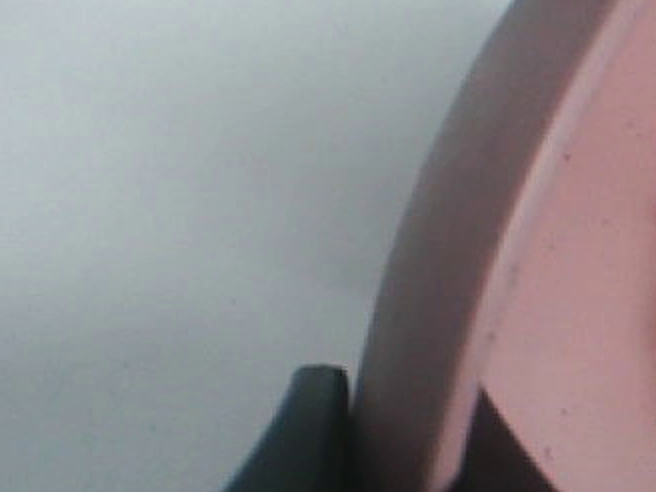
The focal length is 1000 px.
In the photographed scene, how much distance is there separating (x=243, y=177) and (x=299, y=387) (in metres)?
0.16

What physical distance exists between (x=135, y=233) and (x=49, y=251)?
21 millimetres

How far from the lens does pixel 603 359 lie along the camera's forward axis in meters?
0.14

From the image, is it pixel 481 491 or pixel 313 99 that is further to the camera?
pixel 313 99

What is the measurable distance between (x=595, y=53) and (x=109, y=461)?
0.22m

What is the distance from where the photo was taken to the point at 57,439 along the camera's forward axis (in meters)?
0.27

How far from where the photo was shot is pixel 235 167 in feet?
0.88

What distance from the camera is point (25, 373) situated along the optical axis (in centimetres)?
25.7

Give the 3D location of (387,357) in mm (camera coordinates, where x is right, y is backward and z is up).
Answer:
(6, -95, -10)

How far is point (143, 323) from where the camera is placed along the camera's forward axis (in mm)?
269

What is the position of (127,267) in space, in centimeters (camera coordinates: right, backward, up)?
(-5.1, -26.1, -0.5)

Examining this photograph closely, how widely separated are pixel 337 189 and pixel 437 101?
4.1 cm

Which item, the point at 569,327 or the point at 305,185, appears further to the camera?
the point at 305,185

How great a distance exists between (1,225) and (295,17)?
0.09 m

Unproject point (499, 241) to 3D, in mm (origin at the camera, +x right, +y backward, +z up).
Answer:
(14, -83, 0)

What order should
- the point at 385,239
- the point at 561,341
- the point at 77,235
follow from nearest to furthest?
the point at 561,341, the point at 77,235, the point at 385,239

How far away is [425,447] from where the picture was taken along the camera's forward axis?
8.7 centimetres

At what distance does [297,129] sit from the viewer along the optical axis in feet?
0.90

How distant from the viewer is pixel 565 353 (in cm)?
13.4

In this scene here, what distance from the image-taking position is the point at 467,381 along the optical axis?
0.09 m

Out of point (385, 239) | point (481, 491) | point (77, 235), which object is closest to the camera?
point (481, 491)

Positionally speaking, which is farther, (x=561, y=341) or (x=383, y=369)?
(x=561, y=341)
